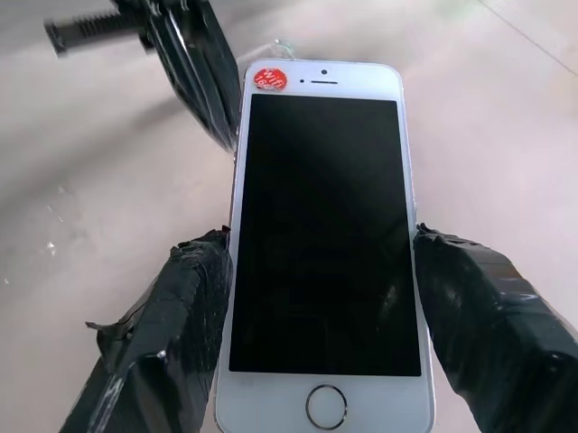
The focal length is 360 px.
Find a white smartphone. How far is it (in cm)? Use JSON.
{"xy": [326, 346], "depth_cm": 8.9}
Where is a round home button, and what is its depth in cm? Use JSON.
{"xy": [326, 405], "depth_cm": 8.4}
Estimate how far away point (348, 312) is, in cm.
9.2
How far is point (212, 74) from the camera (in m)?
0.16
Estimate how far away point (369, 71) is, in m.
0.12
